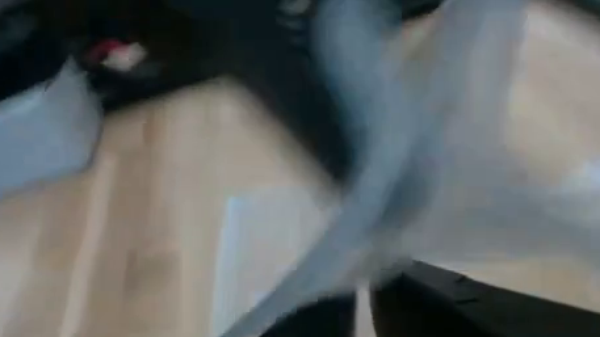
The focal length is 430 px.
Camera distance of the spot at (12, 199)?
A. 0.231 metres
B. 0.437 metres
B. 0.437 metres
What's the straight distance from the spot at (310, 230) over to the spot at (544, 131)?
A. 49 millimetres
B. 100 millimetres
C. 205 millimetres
C. 205 millimetres
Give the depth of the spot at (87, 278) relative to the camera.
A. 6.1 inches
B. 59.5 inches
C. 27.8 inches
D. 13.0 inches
D. 13.0 inches
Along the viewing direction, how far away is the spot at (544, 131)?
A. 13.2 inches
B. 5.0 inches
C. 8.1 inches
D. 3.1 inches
A. 13.2 inches
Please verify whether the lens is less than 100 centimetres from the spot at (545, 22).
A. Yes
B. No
A. Yes
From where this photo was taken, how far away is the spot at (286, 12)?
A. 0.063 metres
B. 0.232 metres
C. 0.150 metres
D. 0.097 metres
A. 0.063 metres
